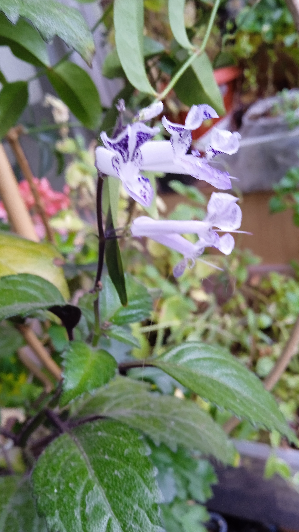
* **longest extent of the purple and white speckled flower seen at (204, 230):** 2.8 cm
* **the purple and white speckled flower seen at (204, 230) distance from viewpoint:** 10.8 cm
